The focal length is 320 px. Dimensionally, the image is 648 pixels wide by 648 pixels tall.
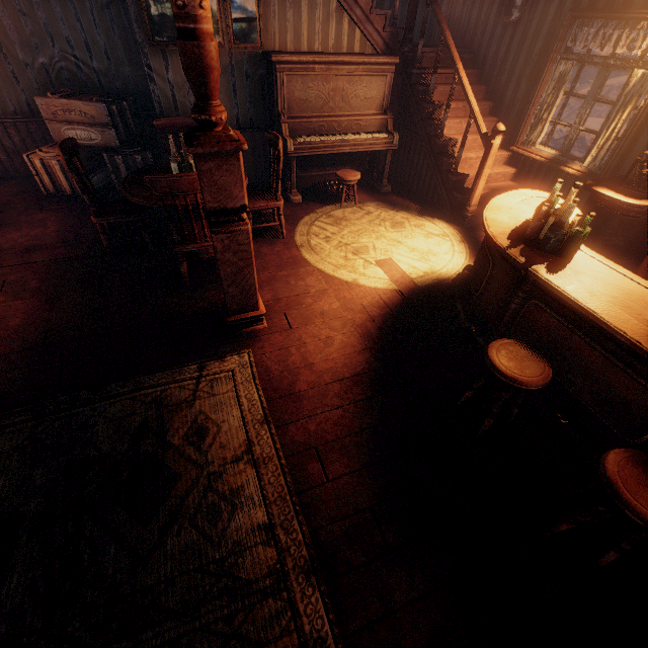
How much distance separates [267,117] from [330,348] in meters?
4.44

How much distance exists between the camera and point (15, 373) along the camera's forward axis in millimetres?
2701

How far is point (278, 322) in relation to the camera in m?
3.28

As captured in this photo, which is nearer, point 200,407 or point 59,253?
point 200,407

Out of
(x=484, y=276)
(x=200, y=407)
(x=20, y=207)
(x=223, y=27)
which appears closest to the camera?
(x=200, y=407)

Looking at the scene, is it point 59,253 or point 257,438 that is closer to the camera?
point 257,438

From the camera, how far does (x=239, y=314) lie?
3033mm

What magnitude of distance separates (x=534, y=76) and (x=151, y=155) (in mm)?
5968

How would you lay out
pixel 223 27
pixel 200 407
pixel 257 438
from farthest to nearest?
pixel 223 27 > pixel 200 407 > pixel 257 438

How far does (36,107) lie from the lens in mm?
5227

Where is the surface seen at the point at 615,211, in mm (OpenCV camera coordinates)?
(3245, -1258, 3611)

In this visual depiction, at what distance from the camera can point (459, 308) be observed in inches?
132

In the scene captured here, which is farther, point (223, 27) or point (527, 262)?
point (223, 27)

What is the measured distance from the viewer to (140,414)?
244 cm

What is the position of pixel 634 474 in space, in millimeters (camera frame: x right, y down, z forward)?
(1529, 741, 1597)

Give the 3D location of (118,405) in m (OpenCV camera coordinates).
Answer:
(-1.57, 0.62, 2.48)

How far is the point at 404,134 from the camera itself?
5875 millimetres

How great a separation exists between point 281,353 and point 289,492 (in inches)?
47.7

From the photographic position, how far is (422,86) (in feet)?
16.9

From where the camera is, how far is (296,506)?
204cm

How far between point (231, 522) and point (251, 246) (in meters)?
1.95

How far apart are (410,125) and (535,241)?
13.6 feet

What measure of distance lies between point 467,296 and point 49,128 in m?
6.42
